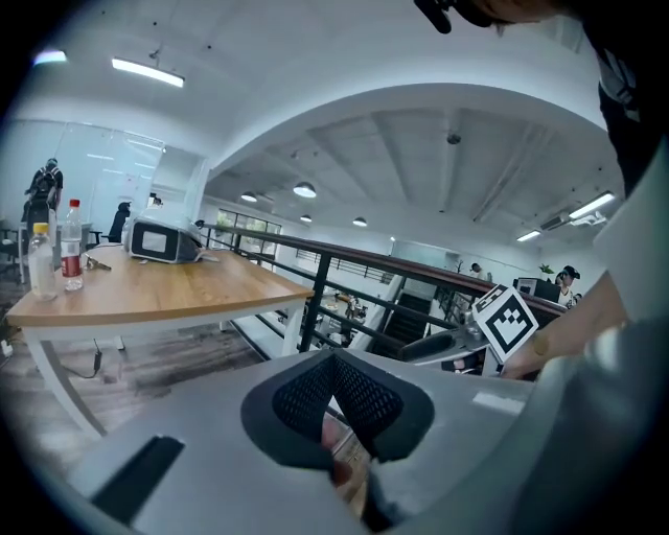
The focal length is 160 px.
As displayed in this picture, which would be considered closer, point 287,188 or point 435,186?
point 435,186

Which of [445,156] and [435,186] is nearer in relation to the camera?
[445,156]

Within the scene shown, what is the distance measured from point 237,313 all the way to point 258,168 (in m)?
5.949

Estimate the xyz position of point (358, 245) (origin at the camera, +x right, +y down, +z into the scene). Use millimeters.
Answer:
(1023, -1035, 6565)

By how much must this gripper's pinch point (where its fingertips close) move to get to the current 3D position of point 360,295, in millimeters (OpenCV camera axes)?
(137, 88, 743)

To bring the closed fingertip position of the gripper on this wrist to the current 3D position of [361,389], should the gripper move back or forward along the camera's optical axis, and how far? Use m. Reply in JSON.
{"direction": "back", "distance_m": 0.030}

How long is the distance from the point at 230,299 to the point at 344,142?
13.406ft

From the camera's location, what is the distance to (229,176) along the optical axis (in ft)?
14.997

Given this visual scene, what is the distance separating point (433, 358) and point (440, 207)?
6409mm

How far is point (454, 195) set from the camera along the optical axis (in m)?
3.881

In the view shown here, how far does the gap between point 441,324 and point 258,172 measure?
649.9 centimetres

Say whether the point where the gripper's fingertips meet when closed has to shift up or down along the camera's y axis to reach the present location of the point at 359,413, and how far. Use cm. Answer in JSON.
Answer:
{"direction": "down", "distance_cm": 3.6}

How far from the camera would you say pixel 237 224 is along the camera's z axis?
18.536 ft

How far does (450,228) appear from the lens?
501.0 centimetres

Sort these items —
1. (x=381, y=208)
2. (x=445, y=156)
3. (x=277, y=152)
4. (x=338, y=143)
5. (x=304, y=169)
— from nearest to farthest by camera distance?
(x=445, y=156) < (x=338, y=143) < (x=277, y=152) < (x=304, y=169) < (x=381, y=208)

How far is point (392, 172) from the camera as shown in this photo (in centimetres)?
385.3

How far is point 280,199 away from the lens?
6.147m

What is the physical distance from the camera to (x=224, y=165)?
227.4 cm

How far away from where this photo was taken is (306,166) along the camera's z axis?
4322 mm

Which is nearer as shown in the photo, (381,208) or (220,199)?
(220,199)

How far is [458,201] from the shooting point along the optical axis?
406.5 cm

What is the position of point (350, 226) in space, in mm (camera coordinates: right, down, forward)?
(722, -1847, 6566)

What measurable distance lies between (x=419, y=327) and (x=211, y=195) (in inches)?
329.84

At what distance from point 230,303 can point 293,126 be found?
1.803 m

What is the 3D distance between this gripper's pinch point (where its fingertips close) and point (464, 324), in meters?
0.215

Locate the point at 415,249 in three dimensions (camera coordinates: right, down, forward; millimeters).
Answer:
(3303, -824, 5952)

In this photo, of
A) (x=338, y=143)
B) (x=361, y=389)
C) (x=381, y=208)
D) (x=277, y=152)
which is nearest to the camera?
(x=361, y=389)
